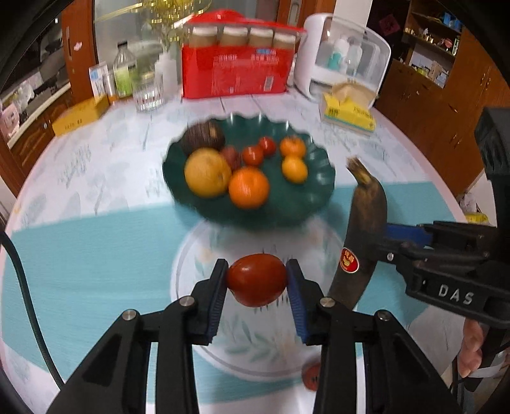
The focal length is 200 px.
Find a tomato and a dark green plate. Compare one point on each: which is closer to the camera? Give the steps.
Tomato: pixel (257, 278), depth ≈ 10.3 cm
Dark green plate: pixel (291, 203), depth ≈ 24.0 cm
Depths: 10.3 < 24.0
Closer: tomato
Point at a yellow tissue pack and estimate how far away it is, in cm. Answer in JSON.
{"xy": [347, 114], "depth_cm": 37.1}
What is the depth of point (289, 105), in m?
0.435
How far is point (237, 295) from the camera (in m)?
0.107
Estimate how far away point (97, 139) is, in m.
0.303
